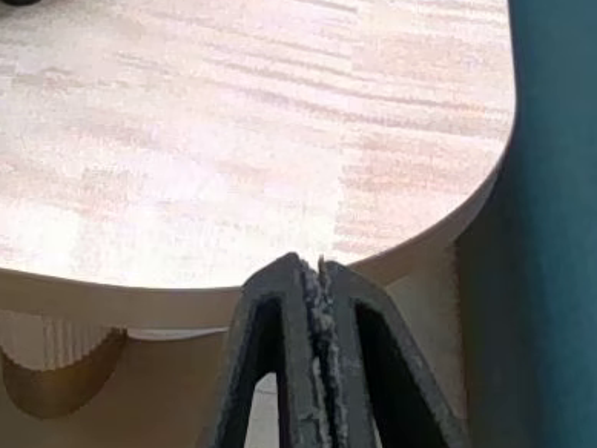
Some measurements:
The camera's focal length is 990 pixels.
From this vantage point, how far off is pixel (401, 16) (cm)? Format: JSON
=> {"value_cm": 45.6}
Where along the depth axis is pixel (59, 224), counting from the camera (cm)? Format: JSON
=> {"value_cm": 32.8}
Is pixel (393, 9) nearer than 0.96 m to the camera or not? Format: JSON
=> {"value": true}
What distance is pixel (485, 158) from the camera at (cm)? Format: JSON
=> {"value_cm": 38.6}
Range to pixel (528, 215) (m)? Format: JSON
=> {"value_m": 0.879}
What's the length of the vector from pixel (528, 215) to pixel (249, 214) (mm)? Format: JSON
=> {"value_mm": 578}
